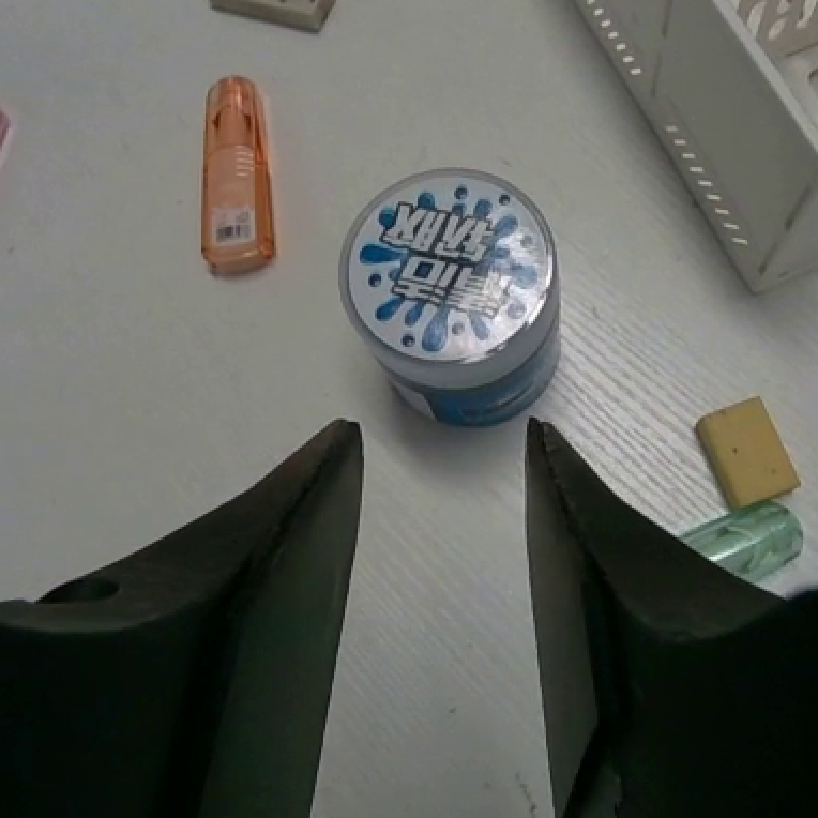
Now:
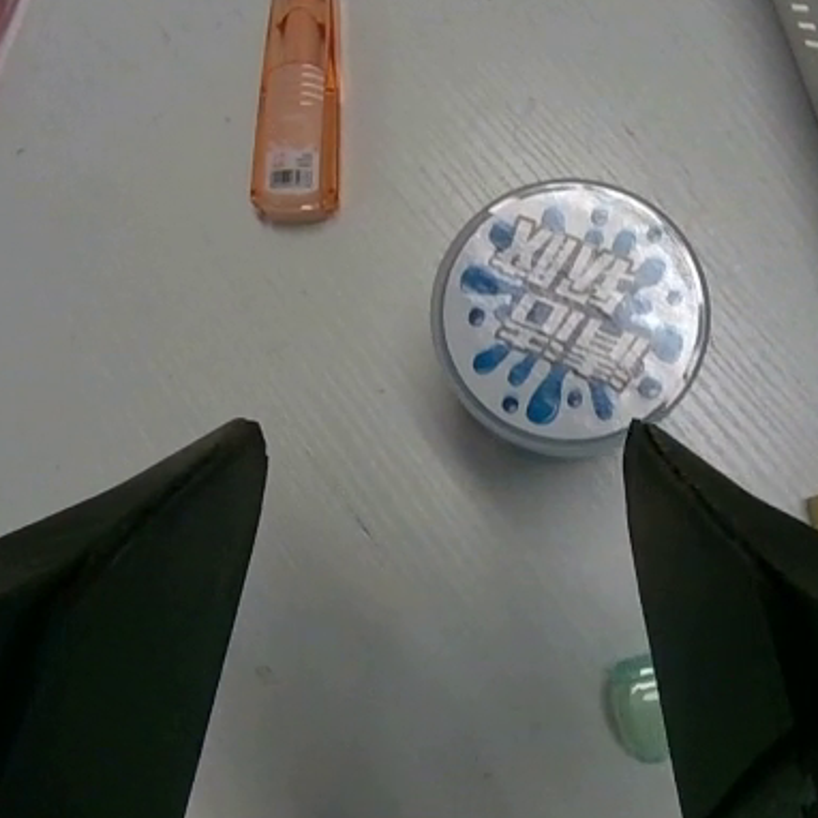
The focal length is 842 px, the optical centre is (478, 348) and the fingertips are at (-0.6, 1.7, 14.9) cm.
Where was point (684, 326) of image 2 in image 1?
[536, 262]
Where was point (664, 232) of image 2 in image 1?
[514, 198]
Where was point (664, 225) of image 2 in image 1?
[512, 191]
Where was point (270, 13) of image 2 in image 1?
[206, 114]
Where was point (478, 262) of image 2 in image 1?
[372, 240]
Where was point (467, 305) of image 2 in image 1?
[367, 272]
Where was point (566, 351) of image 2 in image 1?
[447, 294]
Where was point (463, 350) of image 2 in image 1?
[367, 306]
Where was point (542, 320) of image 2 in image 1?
[426, 274]
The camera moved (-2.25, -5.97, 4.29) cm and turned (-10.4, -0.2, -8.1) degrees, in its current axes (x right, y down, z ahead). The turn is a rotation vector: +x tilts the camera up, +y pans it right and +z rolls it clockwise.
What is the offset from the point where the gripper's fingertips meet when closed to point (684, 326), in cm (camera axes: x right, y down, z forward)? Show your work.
In image 1: (536, 262)
Lens distortion: small
Without the rotation = (536, 262) rotated by (10.4, 0.2, 8.1) degrees = (564, 113)
Disparity in y = 113 - 326 = -213 px
Pixels from centre = 113 - 348 = -235 px
Depth = (focal length * move down - pixels from centre * move ahead) / disparity = (842 * (-5.97) - (-235) * 4.29) / (-213) = (-5026.74 - (-1008.15)) / (-213) = -4018.59 / (-213) = 18.9 cm
Right of the camera = (x - centre x) * depth / focal length = (684 - 478) * 18.9 / 842 = 4.6 cm
Down from the camera = (y - centre y) * depth / focal length = (326 - 348) * 18.9 / 842 = -0.5 cm
From the fingertips = (right, down, depth) - fingertips = (4.6, -0.5, 18.9) - (-0.6, 1.7, 14.9) = (5.2, -2.2, 4.0) cm
Would the fingertips close on that exact spot? no
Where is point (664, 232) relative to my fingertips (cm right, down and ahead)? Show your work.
In image 1: (514, 198)
Lens distortion: small
Without the rotation = (514, 198) rotated by (10.4, 0.2, 8.1) degrees = (552, 41)
Disparity in y = 41 - 232 = -191 px
Pixels from centre = 41 - 348 = -307 px
Depth = (focal length * move down - pixels from centre * move ahead) / disparity = (842 * (-5.97) - (-307) * 4.29) / (-191) = (-5026.74 - (-1317.03)) / (-191) = -3709.71 / (-191) = 19.4 cm
Right of the camera = (x - centre x) * depth / focal length = (664 - 478) * 19.4 / 842 = 4.3 cm
Down from the camera = (y - centre y) * depth / focal length = (232 - 348) * 19.4 / 842 = -2.7 cm
From the fingertips = (right, down, depth) - fingertips = (4.3, -2.7, 19.4) - (-0.6, 1.7, 14.9) = (4.9, -4.4, 4.5) cm
Would the fingertips close on that exact spot? no
